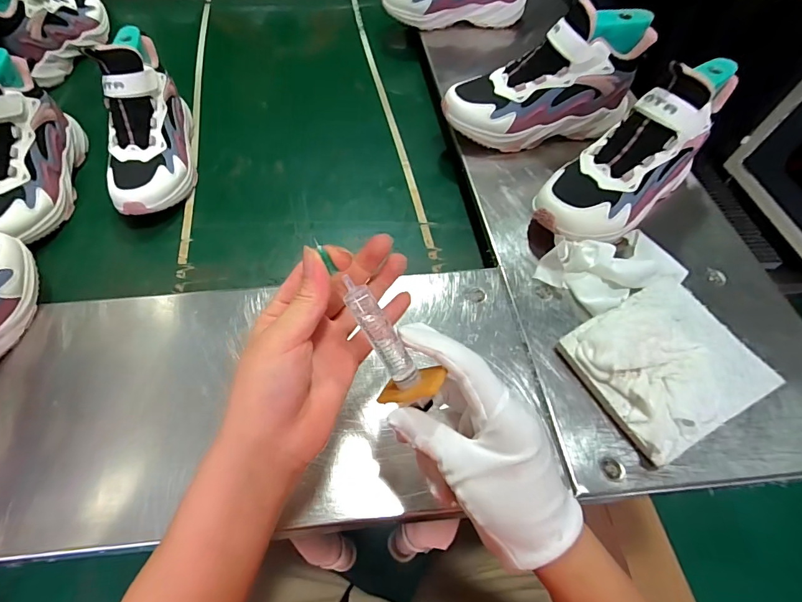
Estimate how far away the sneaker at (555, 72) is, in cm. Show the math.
Opposite edges: (469, 140), (653, 13)
Real size across the line of sight ≈ 28.6 cm
Size in pixels = √((653 - 469)² + (140 - 13)²) = 224 px
Focal length ≈ 420 px
Distance from the camera = focal length × real size / size in pixels = 420 × 28.6 / 224 = 53.6 cm
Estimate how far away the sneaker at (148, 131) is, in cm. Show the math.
Opposite edges: (130, 25), (159, 212)
Real size across the line of sight ≈ 24.2 cm
Size in pixels = √((159 - 130)² + (212 - 25)²) = 189 px
Distance from the camera = focal length × real size / size in pixels = 420 × 24.2 / 189 = 53.8 cm
